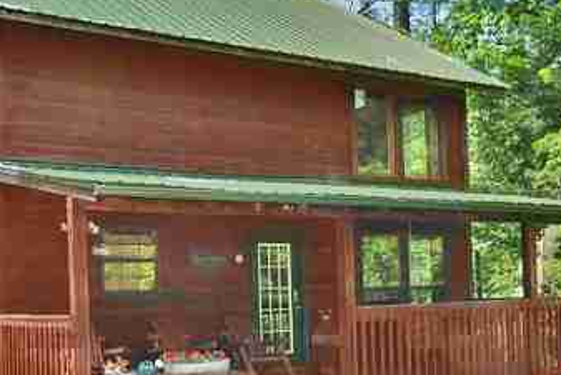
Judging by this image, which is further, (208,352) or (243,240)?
(243,240)

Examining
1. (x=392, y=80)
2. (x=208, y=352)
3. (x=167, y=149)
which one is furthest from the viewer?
(x=392, y=80)

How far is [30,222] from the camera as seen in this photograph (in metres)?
10.4

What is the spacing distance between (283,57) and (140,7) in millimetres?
2391

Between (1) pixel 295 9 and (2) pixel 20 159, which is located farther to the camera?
(1) pixel 295 9

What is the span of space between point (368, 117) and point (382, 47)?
178 cm

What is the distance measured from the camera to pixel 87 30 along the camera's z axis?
1082 centimetres

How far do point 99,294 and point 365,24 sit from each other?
9186 mm

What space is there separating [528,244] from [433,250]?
238cm

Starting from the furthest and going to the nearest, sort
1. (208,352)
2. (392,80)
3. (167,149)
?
1. (392,80)
2. (167,149)
3. (208,352)

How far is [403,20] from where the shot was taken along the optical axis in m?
25.6

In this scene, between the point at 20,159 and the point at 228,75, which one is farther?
the point at 228,75

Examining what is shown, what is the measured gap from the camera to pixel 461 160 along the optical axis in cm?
1542

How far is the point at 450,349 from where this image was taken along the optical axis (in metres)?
11.0

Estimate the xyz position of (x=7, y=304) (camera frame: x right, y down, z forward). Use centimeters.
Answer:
(-362, 153, 993)

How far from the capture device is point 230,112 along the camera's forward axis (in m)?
12.7

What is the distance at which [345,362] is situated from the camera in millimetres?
10102

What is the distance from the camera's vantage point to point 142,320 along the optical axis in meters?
11.4

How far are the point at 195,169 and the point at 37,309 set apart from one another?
3.33 m

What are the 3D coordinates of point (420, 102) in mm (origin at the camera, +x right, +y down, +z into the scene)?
(2548, -1537, 15250)

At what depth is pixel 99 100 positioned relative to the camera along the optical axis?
1133 cm

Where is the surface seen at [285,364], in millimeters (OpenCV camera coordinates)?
(70, 2732, 11952)

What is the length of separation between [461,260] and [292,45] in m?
5.03
